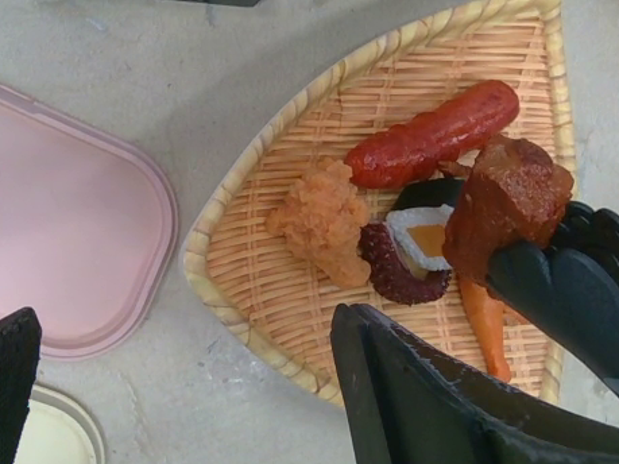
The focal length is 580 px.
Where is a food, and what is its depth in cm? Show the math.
Position in the image: (395, 159)
Opposite edges: (423, 113), (446, 160)
Size in pixels = √((446 − 423)² + (160 − 113)²) = 52 px
Actual size ≈ 2.5 cm
Distance = focal length × actual size / size in pixels = 580 × 2.5 / 52 = 27.9 cm
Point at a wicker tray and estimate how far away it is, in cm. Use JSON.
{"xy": [490, 38], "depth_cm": 28.0}
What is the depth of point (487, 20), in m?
0.27
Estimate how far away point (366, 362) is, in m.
0.12
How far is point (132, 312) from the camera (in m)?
0.27
